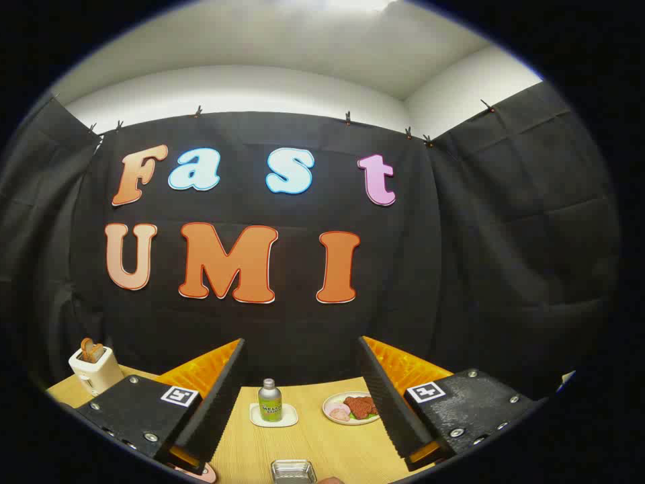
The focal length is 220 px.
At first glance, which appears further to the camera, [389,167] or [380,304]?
[389,167]

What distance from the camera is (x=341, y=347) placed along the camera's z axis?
0.771 metres

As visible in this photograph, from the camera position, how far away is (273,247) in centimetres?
75.2

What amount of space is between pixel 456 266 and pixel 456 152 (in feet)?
1.993

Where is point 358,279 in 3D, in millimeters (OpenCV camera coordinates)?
(139, 161, 821)

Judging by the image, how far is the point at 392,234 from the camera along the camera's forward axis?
0.884 m

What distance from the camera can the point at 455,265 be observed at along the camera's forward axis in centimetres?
82.9

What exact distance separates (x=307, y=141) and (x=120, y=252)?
939 mm

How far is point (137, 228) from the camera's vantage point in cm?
62.5

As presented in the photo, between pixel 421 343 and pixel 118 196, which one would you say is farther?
pixel 421 343

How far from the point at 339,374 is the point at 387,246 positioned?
638 mm

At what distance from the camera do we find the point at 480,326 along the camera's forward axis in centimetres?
63.5

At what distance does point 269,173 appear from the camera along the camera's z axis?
30.85 inches

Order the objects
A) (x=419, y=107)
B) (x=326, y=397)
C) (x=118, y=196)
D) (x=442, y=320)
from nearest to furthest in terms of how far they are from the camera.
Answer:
1. (x=326, y=397)
2. (x=118, y=196)
3. (x=442, y=320)
4. (x=419, y=107)

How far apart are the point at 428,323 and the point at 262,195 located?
95.4cm

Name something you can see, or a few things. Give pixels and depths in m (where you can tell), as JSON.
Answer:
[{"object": "tin", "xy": [293, 470]}, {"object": "small bottle", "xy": [268, 400], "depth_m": 0.374}, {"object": "worktop", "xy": [330, 448]}, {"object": "toaster", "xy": [95, 369]}]

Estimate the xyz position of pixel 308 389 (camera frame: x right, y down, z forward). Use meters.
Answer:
(-0.033, 0.583, 0.598)

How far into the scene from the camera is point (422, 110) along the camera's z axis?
1.363 m
